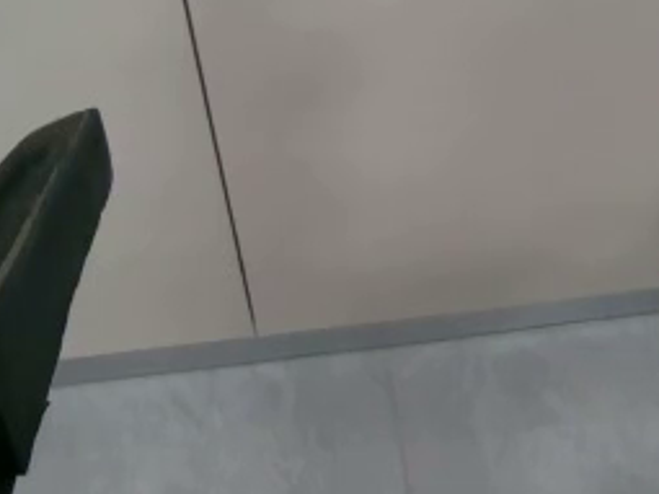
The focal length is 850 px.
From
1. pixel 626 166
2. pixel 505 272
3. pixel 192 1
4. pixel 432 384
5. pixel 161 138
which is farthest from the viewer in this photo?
pixel 432 384

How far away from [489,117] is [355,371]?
375 millimetres

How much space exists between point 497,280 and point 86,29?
0.430 metres

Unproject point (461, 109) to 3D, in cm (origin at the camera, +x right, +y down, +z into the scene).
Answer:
(9.9, -10.4, 62.7)

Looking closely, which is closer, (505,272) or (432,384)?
(505,272)

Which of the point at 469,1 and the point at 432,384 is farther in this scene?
the point at 432,384

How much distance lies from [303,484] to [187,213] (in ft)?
1.046

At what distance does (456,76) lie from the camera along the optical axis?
603 millimetres

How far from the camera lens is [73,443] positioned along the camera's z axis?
88.6 cm

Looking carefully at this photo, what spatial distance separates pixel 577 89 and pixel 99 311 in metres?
0.440

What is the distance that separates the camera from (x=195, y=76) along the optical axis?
1.896 ft

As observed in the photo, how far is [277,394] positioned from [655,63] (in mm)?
509

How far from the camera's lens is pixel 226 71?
57.7 cm

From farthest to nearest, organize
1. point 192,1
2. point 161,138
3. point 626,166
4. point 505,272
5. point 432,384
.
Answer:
point 432,384 → point 505,272 → point 626,166 → point 161,138 → point 192,1

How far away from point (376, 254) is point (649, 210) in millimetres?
245

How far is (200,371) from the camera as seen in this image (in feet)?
3.041

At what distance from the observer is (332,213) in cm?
69.5

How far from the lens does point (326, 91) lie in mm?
601

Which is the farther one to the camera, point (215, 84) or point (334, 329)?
point (334, 329)

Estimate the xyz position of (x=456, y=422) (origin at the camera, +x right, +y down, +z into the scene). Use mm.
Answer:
(129, 176, 872)

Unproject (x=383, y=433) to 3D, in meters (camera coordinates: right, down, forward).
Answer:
(0.055, 0.185, 0.873)

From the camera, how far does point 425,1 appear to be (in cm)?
55.4

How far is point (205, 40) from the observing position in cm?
55.7
